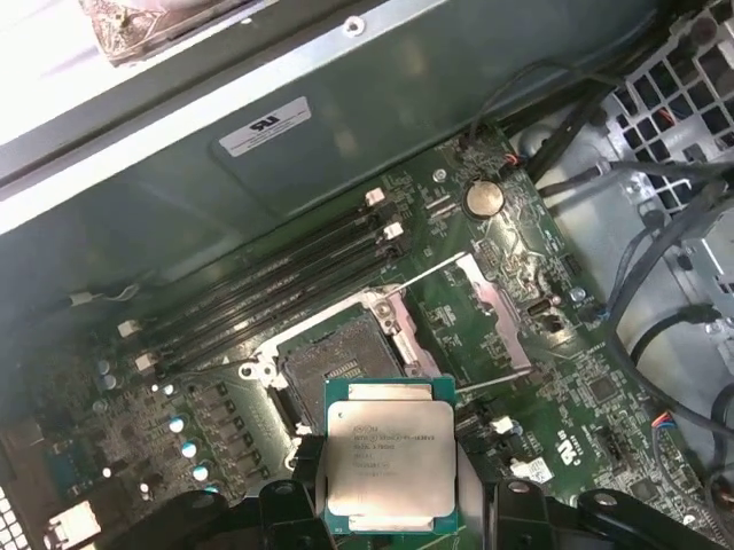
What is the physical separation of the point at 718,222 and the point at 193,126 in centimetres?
18.7

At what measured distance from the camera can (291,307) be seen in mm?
251

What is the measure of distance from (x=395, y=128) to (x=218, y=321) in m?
0.139

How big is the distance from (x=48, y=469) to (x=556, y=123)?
345 mm

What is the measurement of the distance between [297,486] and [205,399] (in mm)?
148

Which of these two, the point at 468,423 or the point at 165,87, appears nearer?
the point at 165,87

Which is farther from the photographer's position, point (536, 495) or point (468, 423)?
point (468, 423)

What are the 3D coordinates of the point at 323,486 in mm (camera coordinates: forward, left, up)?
(140, 12, -64)

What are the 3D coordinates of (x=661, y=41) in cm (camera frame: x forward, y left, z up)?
(22.0, -14.5, 11.7)

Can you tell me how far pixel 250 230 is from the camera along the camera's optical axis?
24.2 cm

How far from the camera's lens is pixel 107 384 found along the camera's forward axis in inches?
9.64

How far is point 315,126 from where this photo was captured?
0.164 m

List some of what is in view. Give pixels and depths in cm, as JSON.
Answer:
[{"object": "socket", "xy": [338, 367], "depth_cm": 24.8}, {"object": "chip", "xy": [384, 463], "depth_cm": 15.2}, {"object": "metal frame plate", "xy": [500, 315], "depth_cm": 25.1}]

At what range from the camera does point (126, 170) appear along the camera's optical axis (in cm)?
10.9

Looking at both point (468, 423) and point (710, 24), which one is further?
point (468, 423)

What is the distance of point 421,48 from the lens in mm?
147

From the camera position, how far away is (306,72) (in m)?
0.108

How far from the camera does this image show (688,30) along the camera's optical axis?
0.193 metres
